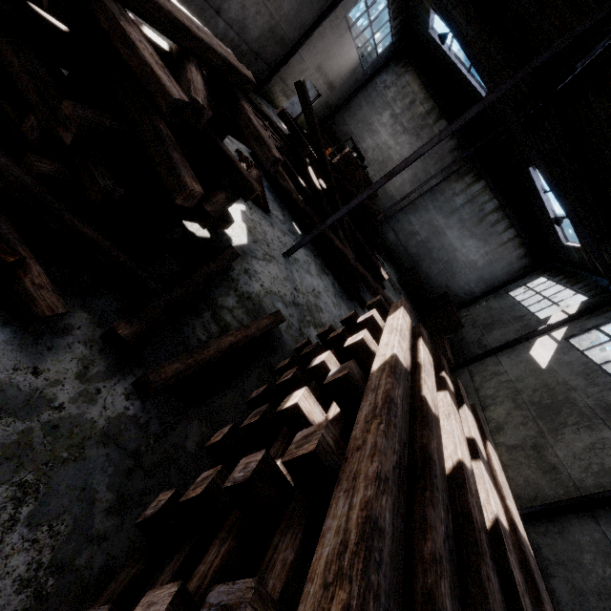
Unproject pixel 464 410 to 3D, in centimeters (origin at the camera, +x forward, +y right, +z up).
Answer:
(387, 201, -132)

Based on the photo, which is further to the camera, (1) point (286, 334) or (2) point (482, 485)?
(1) point (286, 334)

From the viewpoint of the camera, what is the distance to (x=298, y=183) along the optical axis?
9594mm

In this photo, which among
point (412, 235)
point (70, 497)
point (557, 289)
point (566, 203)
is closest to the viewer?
point (70, 497)

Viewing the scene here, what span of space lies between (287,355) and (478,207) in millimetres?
19501

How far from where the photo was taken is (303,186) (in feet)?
31.6

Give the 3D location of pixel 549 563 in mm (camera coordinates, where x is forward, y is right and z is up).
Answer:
(5961, 4759, -5039)

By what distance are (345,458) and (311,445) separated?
0.22 m

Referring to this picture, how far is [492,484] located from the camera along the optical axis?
2.91 metres

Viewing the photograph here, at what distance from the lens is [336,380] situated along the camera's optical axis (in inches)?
88.3

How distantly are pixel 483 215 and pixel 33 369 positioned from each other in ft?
73.9

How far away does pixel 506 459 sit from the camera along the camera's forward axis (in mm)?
8570

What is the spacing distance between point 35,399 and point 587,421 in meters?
11.4

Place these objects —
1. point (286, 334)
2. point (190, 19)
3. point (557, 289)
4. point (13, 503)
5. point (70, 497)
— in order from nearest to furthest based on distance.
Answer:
point (13, 503) < point (70, 497) < point (190, 19) < point (286, 334) < point (557, 289)

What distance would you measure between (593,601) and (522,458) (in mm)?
3410

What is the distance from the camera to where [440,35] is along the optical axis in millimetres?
11484

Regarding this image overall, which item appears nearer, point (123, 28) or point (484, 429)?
point (123, 28)

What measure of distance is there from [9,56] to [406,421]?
4.73 m

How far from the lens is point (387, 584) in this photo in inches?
41.0

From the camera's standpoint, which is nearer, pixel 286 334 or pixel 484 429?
pixel 484 429

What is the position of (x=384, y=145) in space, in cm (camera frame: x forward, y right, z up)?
(2014, 519, 1054)

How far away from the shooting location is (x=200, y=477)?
2.10m

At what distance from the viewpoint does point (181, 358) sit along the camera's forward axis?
306 centimetres
